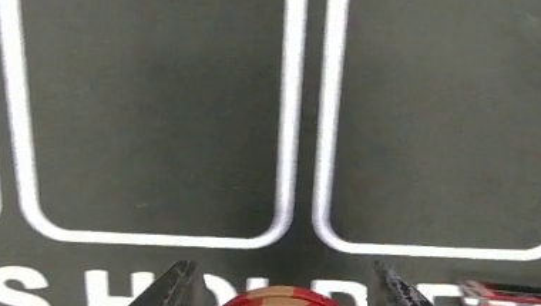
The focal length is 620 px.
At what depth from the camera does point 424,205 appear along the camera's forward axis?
0.551 ft

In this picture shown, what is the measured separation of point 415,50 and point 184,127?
62 mm

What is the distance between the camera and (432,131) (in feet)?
0.53

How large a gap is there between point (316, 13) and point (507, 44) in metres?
0.05

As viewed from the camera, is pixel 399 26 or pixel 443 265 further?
pixel 443 265

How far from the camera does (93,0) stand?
15.2 cm

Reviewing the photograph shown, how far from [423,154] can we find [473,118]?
0.02m

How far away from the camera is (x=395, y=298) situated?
0.380 ft

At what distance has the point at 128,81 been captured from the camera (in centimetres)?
15.8

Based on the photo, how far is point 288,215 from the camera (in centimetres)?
16.9

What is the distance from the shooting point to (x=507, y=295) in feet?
0.57

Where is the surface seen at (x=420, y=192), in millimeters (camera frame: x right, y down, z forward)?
(41, 11, 167)

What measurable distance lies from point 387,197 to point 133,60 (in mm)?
75

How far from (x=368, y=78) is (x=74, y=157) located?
3.10 inches

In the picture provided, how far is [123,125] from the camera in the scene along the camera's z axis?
16.2cm

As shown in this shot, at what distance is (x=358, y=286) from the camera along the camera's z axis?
0.18 meters

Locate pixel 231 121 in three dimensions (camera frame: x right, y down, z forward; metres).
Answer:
(-0.010, -0.008, 0.161)

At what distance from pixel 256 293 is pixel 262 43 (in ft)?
0.20

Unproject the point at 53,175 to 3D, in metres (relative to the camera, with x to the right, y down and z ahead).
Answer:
(-0.057, 0.006, 0.166)
